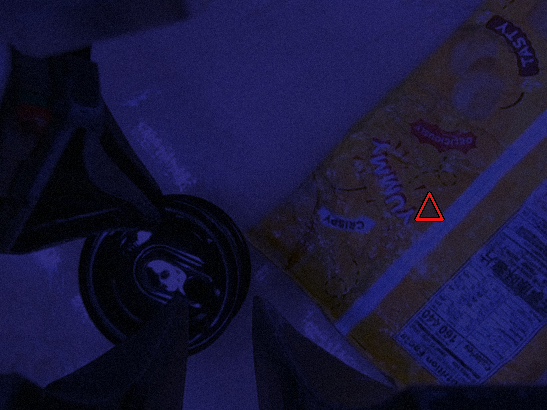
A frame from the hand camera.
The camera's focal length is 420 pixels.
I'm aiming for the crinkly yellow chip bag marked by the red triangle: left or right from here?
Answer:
It's right for the crinkly yellow chip bag marked by the red triangle.
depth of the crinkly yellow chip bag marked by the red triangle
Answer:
Roughly 9.3 inches from the viewpoint.
